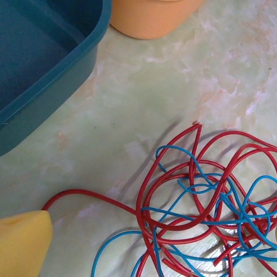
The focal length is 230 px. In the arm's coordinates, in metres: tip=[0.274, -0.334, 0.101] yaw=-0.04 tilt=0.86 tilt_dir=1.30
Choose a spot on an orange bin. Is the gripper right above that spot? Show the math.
Orange bin: at (149, 18)
Spot straight below the gripper: (138, 210)
Gap right in the image ≈ -0.002 m
Gap up in the image ≈ 0.144 m
Image right, in the arm's axes = (cos(yaw), sin(yaw)) = (cos(-0.04), sin(-0.04)) = (0.999, -0.040)
Image up, in the arm's axes = (-sin(yaw), cos(yaw)) = (0.040, 0.999)
Move = gap right × image right + gap up × image up = -0.002 × (0.999, -0.040) + 0.144 × (0.040, 0.999) = (0.004, 0.144) m
Target = tip + move = (0.274, -0.334) + (0.004, 0.144) = (0.278, -0.190) m
Distance to move = √(0.004² + 0.144²) = 0.144 m
Lined up (within 0.02 m)? 0.144 ≥ 0.02, so no
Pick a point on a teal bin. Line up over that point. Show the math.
Teal bin: at (28, 70)
Spot straight below the gripper: (138, 210)
Gap right in the image ≈ -0.091 m
Gap up in the image ≈ 0.102 m
Image right, in the arm's axes = (cos(yaw), sin(yaw)) = (cos(-0.04), sin(-0.04)) = (0.999, -0.040)
Image up, in the arm's axes = (-sin(yaw), cos(yaw)) = (0.040, 0.999)
Move = gap right × image right + gap up × image up = -0.091 × (0.999, -0.040) + 0.102 × (0.040, 0.999) = (-0.087, 0.106) m
Target = tip + move = (0.274, -0.334) + (-0.087, 0.106) = (0.187, -0.228) m
Distance to move = √((-0.087)² + 0.106²) = 0.137 m
Lined up to begin with (within 0.02 m)? 0.137 ≥ 0.02, so no
